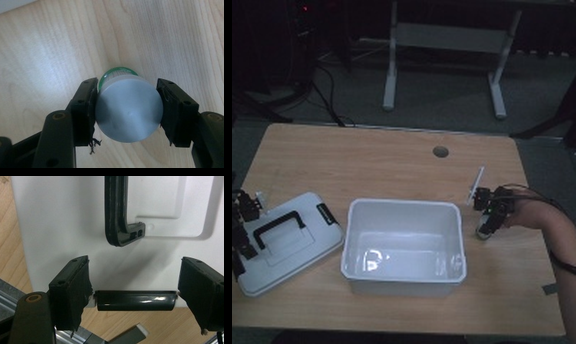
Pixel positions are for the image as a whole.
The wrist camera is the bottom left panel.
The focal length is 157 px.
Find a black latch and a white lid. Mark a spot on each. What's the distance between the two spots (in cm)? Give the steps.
Black latch: at (135, 301), depth: about 13.0 cm
White lid: at (75, 219), depth: about 11.0 cm
Gap across the image: about 7.6 cm
Depth gap = 13.0 - 11.0 = 2.0 cm
Total distance = sqrt(gap across the image^2 + depth gap^2) = sqrt(7.6^2 + 2.0^2) = 7.9 cm
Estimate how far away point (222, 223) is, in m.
0.116
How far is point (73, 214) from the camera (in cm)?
10.9
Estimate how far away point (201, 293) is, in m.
0.078
